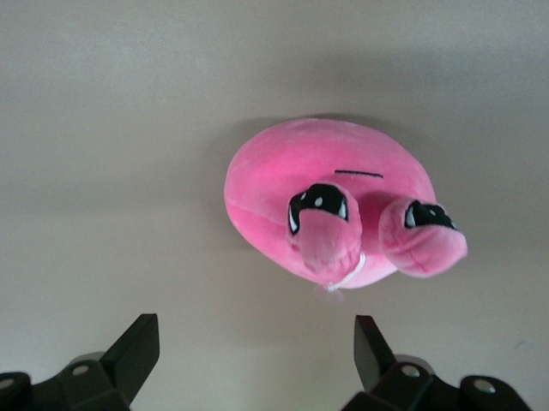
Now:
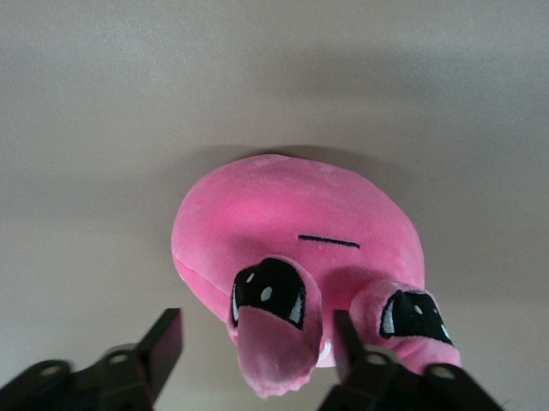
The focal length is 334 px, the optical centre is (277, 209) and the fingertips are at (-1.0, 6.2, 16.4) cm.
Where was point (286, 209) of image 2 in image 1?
[322, 151]
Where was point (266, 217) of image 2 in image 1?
[307, 159]
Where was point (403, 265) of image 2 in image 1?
[418, 191]
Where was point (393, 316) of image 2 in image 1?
[413, 215]
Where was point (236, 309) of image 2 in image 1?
[293, 221]
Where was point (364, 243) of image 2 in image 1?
[387, 174]
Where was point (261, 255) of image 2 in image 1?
[308, 184]
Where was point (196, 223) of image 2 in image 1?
[249, 172]
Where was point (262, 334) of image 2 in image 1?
[321, 224]
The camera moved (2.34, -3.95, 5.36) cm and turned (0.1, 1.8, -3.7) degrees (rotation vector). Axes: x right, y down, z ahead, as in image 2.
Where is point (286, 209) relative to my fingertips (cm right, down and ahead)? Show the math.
Match in image 1: (322, 151)
Lens distortion: small
Corrected for the turn = (322, 151) rotated by (-0.1, -1.8, 3.7) degrees = (315, 154)
Disparity in y = 154 - 209 = -55 px
Pixels from centre = 154 - 209 = -55 px
Depth = (focal length * move down - pixels from centre * move ahead) / disparity = (334 * (-3.95) - (-55) * 5.36) / (-55) = (-1319.3 - (-294.8)) / (-55) = -1024.5 / (-55) = 18.6 cm
Right of the camera = (x - centre x) * depth / focal length = (286 - 277) * 18.6 / 334 = 0.5 cm
Down from the camera = (y - centre y) * depth / focal length = (209 - 209) * 18.6 / 334 = 0.0 cm
Offset = (right, down, depth) - fingertips = (0.5, 0.0, 18.6) - (-1.0, 6.2, 16.4) = (1.5, -6.2, 2.2) cm
Between the fingers? no
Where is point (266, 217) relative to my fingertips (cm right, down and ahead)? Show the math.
Match in image 1: (307, 159)
Lens distortion: small
Corrected for the turn = (307, 159) rotated by (-0.1, -1.8, 3.7) degrees = (300, 161)
Disparity in y = 161 - 217 = -56 px
Pixels from centre = 161 - 209 = -48 px
Depth = (focal length * move down - pixels from centre * move ahead) / disparity = (334 * (-3.95) - (-48) * 5.36) / (-56) = (-1319.3 - (-257.28)) / (-56) = -1062.02 / (-56) = 19.0 cm
Right of the camera = (x - centre x) * depth / focal length = (266 - 277) * 19.0 / 334 = -0.6 cm
Down from the camera = (y - centre y) * depth / focal length = (217 - 209) * 19.0 / 334 = 0.5 cm
Offset = (right, down, depth) - fingertips = (-0.6, 0.5, 19.0) - (-1.0, 6.2, 16.4) = (0.4, -5.7, 2.6) cm
Between the fingers? no
